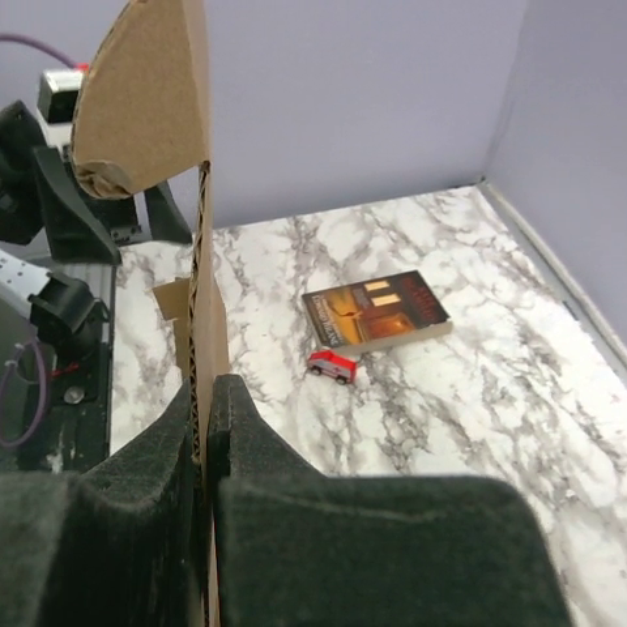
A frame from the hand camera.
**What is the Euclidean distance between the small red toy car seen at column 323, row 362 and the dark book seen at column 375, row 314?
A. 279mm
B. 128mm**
B.

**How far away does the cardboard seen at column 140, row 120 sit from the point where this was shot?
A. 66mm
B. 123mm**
B.

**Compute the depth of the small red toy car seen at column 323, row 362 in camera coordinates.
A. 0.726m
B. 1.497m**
A.

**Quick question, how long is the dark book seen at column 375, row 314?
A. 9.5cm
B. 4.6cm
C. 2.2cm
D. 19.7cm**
D.

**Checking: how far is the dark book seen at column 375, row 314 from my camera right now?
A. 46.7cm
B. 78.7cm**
B.

